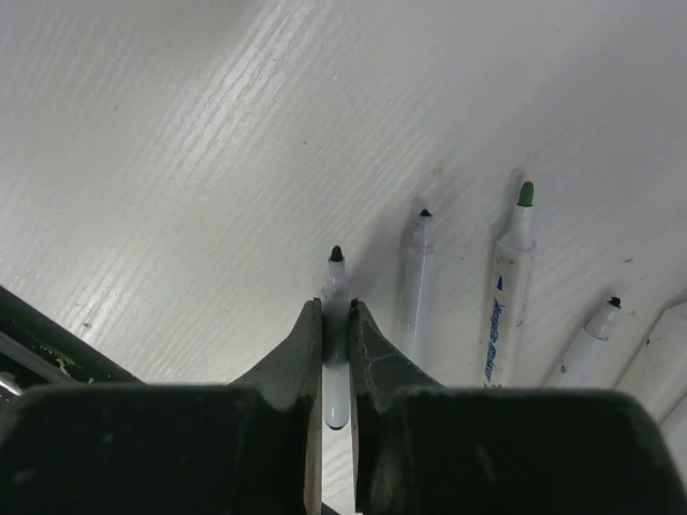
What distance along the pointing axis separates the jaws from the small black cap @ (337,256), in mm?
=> About 7 mm.
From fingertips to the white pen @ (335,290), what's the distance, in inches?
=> About 0.5 in.
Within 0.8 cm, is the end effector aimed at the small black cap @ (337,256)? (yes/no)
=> No.
